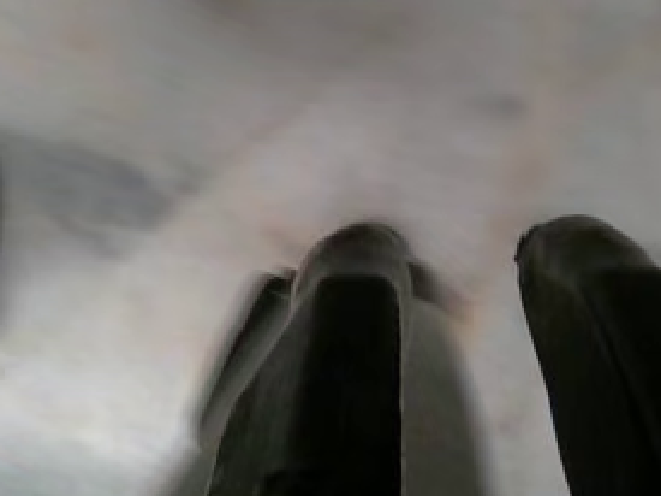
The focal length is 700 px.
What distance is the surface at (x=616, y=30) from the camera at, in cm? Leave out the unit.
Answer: 60.0
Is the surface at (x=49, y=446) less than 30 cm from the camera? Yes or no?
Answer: No.
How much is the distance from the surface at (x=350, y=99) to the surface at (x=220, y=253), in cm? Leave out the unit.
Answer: 17.7
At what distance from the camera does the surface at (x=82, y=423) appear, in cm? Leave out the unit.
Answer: 64.5
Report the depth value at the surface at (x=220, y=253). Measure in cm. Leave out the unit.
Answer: 61.5
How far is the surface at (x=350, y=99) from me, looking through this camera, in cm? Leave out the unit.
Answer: 59.9
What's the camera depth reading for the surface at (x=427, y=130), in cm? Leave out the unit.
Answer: 60.0
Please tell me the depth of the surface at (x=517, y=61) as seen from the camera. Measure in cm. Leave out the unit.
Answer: 59.7
